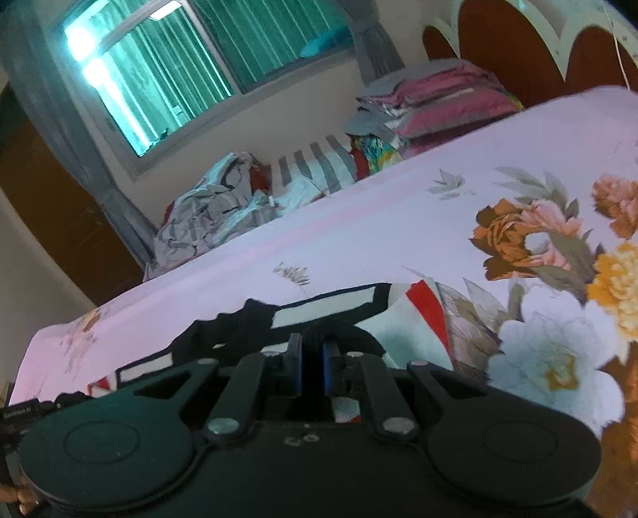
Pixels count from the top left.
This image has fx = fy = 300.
distance camera the sheet located at (x=359, y=222)
Give it in m. Digits only.
0.372
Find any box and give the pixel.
Not found
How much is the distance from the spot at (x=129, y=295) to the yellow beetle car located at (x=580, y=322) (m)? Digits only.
Can't see any yellow beetle car
What's the camera's distance to the spot at (x=475, y=289) (m)? Digits only.
0.234
